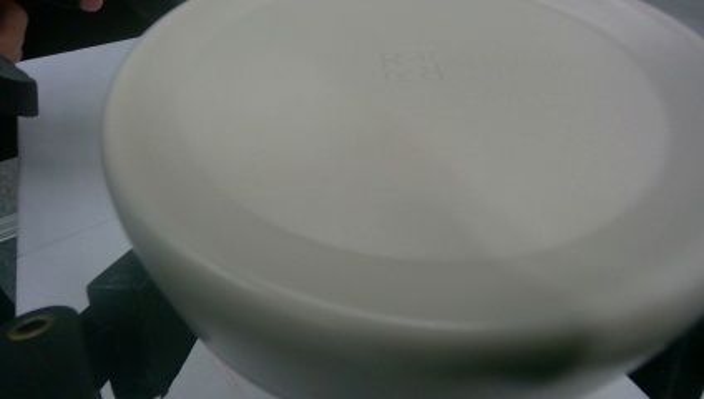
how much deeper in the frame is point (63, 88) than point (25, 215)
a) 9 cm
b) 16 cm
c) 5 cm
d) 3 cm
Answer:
a)
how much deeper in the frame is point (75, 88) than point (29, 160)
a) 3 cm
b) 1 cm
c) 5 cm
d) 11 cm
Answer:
c)
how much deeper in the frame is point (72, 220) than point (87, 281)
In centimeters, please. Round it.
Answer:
3 cm
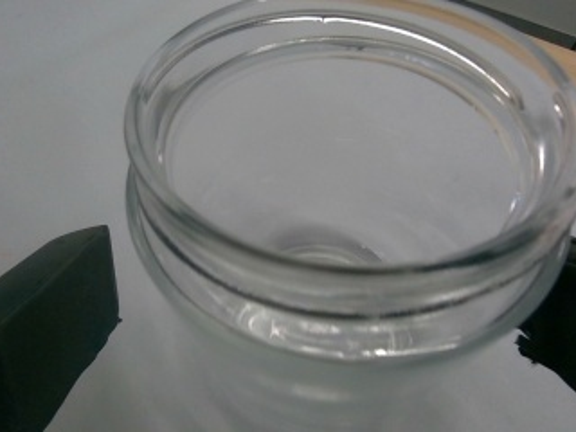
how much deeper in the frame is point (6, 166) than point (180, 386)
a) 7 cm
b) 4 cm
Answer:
a)
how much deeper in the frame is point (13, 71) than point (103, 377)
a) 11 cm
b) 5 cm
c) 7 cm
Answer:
a)
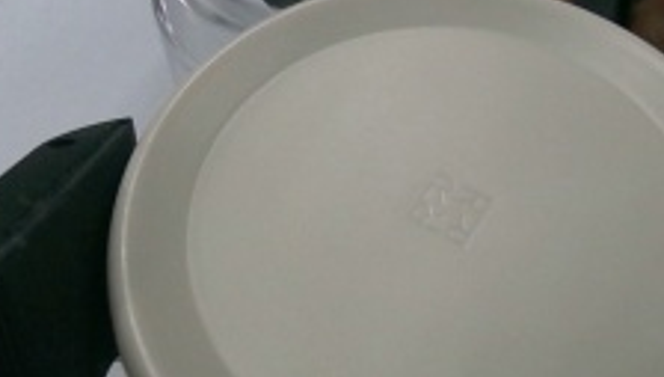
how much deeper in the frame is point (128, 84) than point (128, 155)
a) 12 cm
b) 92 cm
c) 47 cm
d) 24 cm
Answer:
d)
